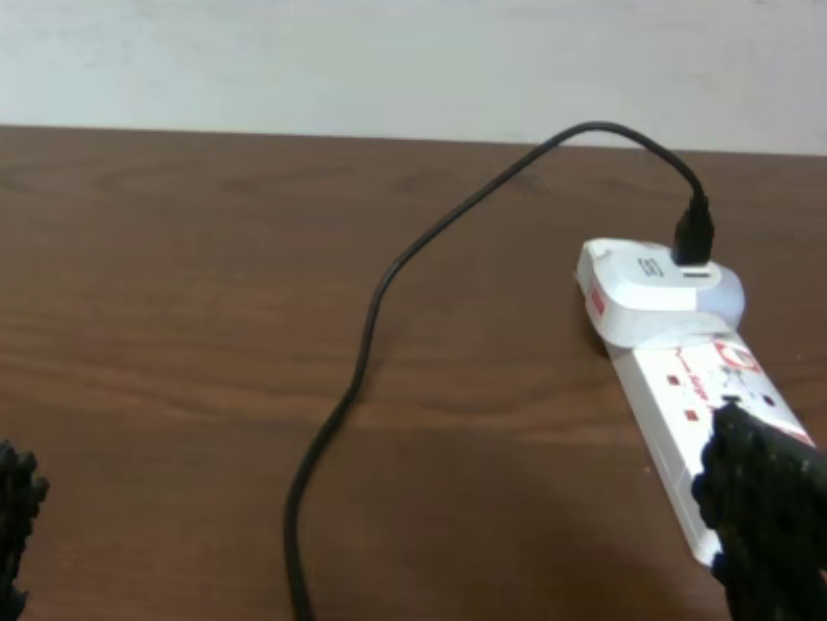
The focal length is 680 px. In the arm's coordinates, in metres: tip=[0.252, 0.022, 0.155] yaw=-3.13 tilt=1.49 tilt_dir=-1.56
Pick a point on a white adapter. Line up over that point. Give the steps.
White adapter: at (663, 307)
Spot straight below the gripper: below the image
Error right in the image ≈ 0.153 m
Error up in the image ≈ 0.200 m
Image right, in the arm's axes = (cos(yaw), sin(yaw)) = (cos(-3.13), sin(-3.13)) = (-1.000, -0.012)
Image up, in the arm's axes = (-sin(yaw), cos(yaw)) = (0.012, -1.000)
Move = error right × image right + error up × image up = 0.153 × (-1.000, -0.012) + 0.200 × (0.012, -1.000) = (-0.151, -0.202) m
Goal = tip + move = (0.252, 0.022) + (-0.151, -0.202) = (0.101, -0.180) m
Length of the move = √((-0.151)² + (-0.202)²) = 0.252 m
Already lined up (within 0.02 m)? 0.252 ≥ 0.02, so no
